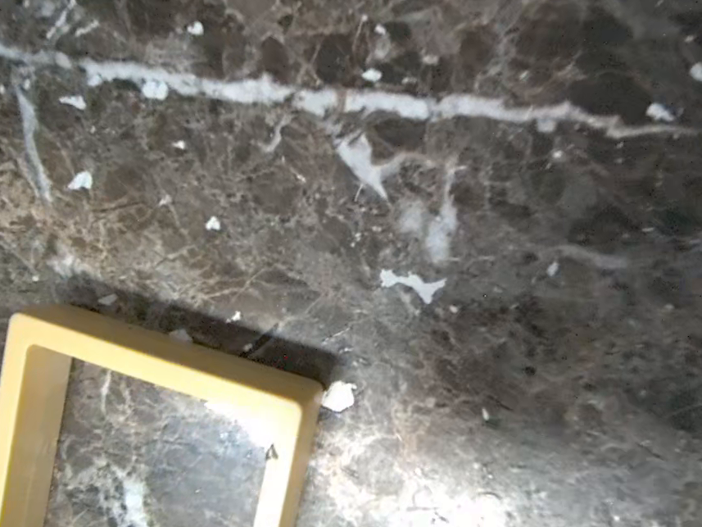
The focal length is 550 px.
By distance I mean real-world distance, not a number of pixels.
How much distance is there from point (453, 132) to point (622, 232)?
2.00 inches

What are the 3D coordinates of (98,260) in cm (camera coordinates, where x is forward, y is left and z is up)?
(17.6, 7.8, 0.1)

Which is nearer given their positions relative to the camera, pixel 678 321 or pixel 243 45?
pixel 678 321

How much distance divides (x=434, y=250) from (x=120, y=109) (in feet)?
0.338

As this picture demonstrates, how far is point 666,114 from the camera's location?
13.6 cm

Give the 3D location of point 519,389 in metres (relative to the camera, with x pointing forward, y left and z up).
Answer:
(0.148, -0.046, -0.032)

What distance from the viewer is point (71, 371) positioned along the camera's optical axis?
0.181 meters

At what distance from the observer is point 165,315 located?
0.172 metres

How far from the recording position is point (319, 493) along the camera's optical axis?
163 millimetres

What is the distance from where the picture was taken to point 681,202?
5.37 inches

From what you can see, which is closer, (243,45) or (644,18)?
(644,18)

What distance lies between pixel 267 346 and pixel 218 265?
1.05 inches

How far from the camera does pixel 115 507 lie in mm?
180

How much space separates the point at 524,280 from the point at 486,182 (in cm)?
2.7

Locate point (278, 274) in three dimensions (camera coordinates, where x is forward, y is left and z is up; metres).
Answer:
(0.163, 0.021, -0.003)

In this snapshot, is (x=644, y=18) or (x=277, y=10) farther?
(x=277, y=10)

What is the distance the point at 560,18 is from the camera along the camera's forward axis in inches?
5.54

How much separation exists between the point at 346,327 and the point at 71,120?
0.343ft

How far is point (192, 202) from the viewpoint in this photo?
168 mm

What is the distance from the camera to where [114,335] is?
0.531 feet

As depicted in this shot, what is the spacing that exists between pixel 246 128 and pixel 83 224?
60mm
